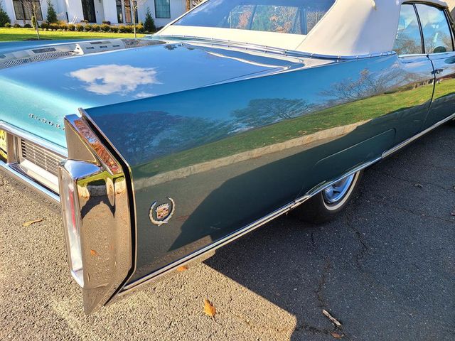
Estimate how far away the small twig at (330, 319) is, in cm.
145.0
